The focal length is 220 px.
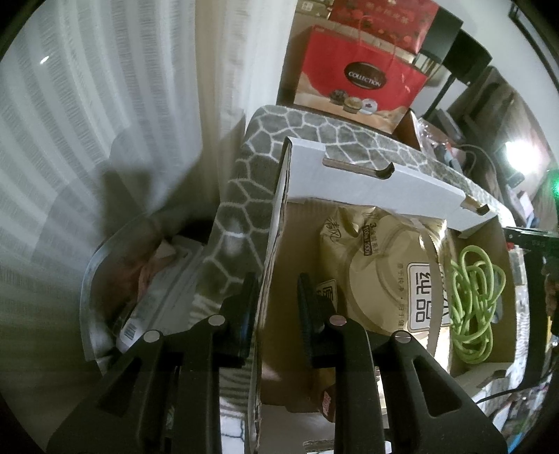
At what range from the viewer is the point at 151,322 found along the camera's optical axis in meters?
0.350

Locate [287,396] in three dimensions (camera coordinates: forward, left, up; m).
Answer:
(0.106, -0.006, -0.108)

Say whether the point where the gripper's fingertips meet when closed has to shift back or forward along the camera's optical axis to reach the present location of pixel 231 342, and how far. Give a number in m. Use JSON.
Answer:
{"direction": "back", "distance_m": 0.060}

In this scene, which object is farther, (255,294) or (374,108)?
(374,108)

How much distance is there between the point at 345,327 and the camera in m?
0.073

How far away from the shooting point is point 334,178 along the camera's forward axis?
14.8 centimetres

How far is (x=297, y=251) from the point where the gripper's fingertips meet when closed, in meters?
0.031

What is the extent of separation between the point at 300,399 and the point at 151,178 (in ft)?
1.158

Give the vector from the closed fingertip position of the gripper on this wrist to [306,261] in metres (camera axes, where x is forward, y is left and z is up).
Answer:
(0.021, -0.020, 0.009)

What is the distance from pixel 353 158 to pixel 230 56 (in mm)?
178

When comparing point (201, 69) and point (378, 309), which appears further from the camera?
point (201, 69)

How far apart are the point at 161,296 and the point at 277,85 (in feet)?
1.667

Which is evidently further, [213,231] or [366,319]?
[213,231]

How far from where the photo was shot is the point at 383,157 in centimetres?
22.9

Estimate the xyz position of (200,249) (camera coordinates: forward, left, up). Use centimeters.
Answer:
(45.5, 17.4, -5.3)

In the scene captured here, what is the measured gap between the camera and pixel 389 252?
0.353 ft

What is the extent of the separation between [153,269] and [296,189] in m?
0.406

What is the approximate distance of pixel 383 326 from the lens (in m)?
0.089

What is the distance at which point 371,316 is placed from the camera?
0.093m

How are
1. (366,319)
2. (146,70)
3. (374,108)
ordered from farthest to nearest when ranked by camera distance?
(374,108), (146,70), (366,319)

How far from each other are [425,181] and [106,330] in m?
0.554

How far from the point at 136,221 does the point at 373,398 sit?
1.328ft

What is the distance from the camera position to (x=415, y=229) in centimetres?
11.4

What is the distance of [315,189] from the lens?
0.160 meters

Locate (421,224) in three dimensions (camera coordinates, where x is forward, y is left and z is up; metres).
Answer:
(0.120, -0.095, 0.001)

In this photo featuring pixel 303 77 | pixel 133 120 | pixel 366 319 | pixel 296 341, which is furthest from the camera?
pixel 303 77

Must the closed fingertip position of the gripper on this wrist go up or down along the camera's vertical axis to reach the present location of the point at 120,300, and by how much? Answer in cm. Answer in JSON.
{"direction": "down", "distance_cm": 12.2}
